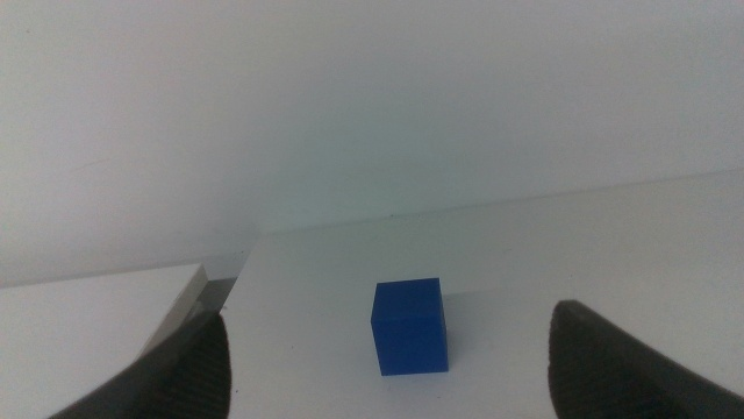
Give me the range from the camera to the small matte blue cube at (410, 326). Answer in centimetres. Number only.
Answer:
37.2
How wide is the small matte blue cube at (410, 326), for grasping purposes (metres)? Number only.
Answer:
0.051
